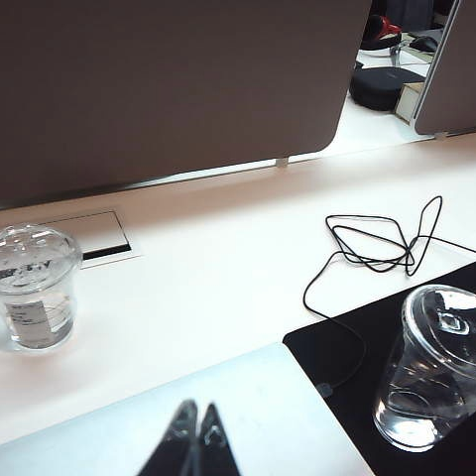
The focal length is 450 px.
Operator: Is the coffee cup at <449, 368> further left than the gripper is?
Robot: no
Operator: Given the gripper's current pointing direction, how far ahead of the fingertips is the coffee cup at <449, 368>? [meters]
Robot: 0.178 m
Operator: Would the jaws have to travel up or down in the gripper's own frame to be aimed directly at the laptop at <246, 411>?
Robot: down
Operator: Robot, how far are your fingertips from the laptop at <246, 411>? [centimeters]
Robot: 34.8 cm
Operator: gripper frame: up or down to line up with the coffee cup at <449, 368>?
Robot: down
